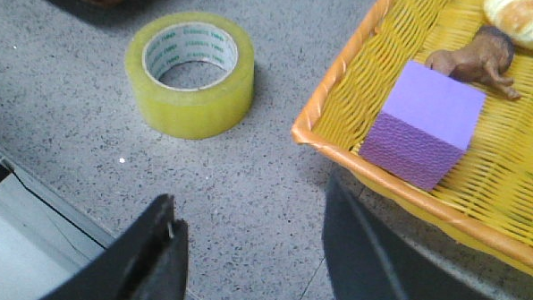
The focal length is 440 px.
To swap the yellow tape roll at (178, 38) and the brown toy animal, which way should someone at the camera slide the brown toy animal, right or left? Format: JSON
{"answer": "left"}

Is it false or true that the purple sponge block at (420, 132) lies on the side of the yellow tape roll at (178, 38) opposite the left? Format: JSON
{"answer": "true"}

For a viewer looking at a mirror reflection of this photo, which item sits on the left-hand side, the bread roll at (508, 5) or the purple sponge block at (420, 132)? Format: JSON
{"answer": "the bread roll"}

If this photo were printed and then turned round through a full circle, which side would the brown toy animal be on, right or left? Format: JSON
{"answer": "right"}

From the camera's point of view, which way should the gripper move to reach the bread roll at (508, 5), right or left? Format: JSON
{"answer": "right"}

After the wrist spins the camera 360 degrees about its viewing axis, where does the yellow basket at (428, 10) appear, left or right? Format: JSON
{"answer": "right"}

